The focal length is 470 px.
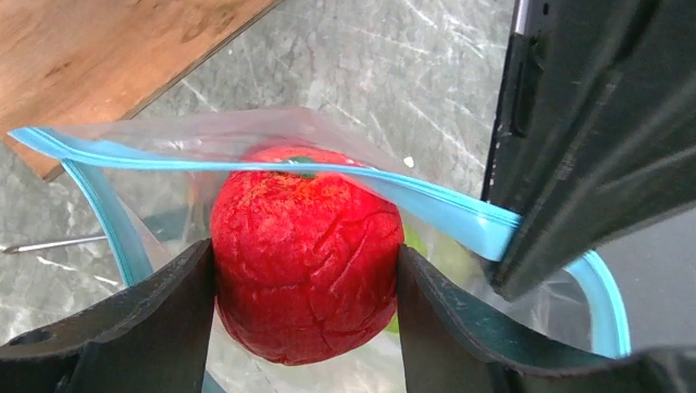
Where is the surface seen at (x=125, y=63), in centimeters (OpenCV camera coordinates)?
(-17.4, -10.4, 36.0)

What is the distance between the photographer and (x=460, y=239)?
4.86 inches

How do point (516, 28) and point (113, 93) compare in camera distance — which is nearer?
point (113, 93)

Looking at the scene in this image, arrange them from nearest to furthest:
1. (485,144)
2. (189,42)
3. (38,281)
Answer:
(38,281) < (189,42) < (485,144)

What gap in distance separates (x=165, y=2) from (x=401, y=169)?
0.243 m

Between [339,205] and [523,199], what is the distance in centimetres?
4.8

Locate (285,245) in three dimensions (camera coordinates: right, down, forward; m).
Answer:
(-0.017, 0.013, 0.126)

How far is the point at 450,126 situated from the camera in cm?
44.0

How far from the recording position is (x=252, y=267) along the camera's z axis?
0.417 feet

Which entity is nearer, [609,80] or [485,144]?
[609,80]

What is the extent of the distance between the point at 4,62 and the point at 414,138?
1.083 ft

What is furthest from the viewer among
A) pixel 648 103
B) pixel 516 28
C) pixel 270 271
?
pixel 516 28

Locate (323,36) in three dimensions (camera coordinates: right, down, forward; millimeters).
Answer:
(-23, -147, 431)

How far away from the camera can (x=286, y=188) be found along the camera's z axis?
131 mm

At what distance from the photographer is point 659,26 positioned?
0.092 m

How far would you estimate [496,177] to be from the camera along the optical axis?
1.426 feet

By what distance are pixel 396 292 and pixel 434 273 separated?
32mm

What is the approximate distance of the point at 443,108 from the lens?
44.4cm

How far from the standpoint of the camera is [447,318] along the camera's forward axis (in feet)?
0.296

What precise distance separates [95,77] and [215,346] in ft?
0.732

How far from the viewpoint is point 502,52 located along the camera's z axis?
48.4cm

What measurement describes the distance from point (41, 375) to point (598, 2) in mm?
118
